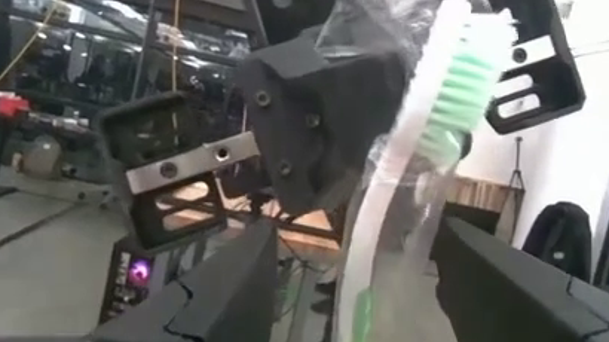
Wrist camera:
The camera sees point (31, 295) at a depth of 2.63 m.
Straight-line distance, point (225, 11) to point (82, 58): 1.36 m.
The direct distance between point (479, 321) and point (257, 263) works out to 0.04 m.
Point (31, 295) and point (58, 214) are 1.45 m apart.
